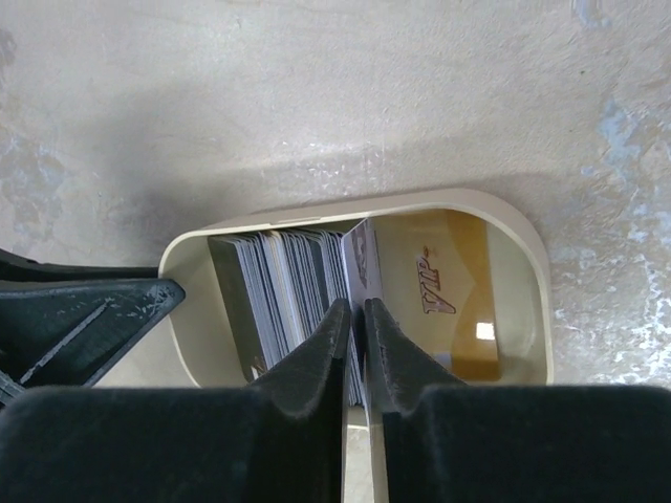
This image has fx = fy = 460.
**Which is further off, the spot at pixel (416,233) or the spot at pixel (562,182)?
(A) the spot at pixel (562,182)
(B) the spot at pixel (416,233)**
(B)

**Which is further off, the spot at pixel (138,113) or the spot at pixel (480,299)?
(A) the spot at pixel (480,299)
(B) the spot at pixel (138,113)**
(B)

**Which is further off, the spot at pixel (648,381) or the spot at pixel (319,372)?
(A) the spot at pixel (319,372)
(B) the spot at pixel (648,381)**
(B)

**what is distance of the spot at pixel (469,318) to the camera
(A) 5.1 inches
(B) 22.9 inches
(C) 13.9 inches
(D) 8.4 inches**
(D)

